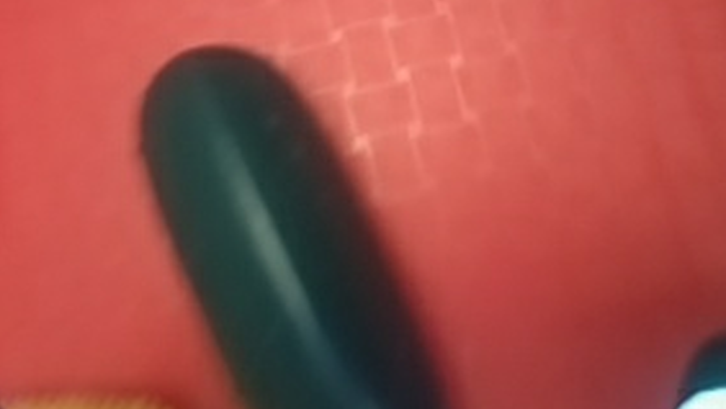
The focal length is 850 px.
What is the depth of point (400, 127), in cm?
12.3
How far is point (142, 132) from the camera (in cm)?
11.7
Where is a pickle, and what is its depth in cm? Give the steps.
Location: (302, 291)
Edge pixels: (215, 337), (385, 257)
Apparent size = sqrt((385 - 215)^2 + (337 - 257)^2) = 188 px
Actual size ≈ 2.5 cm
Distance = focal length * actual size / apparent size = 850 * 2.5 / 188 = 11.3 cm
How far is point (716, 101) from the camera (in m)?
0.119
